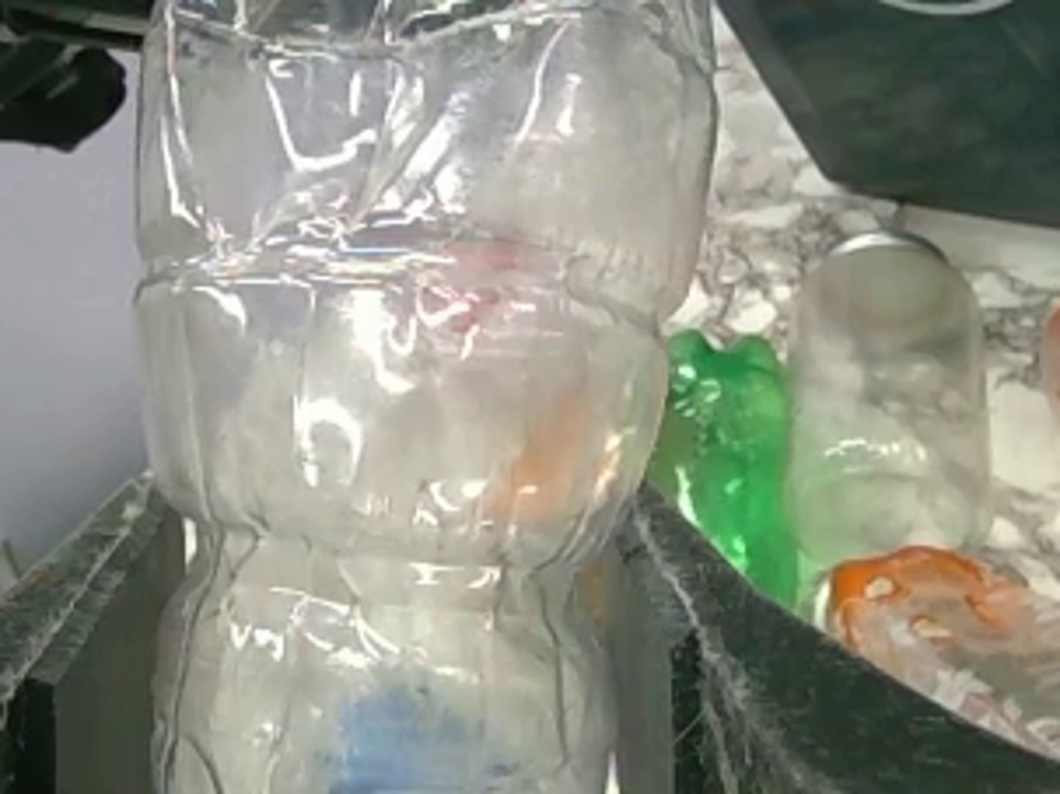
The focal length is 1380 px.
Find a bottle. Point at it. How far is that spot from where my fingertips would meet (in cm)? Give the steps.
Where the fingertips would meet: pixel (407, 515), depth ≈ 14.9 cm
Bottle: pixel (432, 106), depth ≈ 13.0 cm
Forward = object depth - fingertip depth = 13.0 - 14.9 = -1.9 cm
Right of the fingertips ≈ 0.3 cm
Down from the fingertips ≈ -4.1 cm
Straight-line distance = sqrt(forward^2 + right^2 + down^2) = sqrt((-1.9)^2 + 0.3^2 + (-4.1)^2) = 4.5 cm
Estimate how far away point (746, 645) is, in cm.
9.6
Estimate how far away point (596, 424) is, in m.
0.130
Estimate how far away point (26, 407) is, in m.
0.836
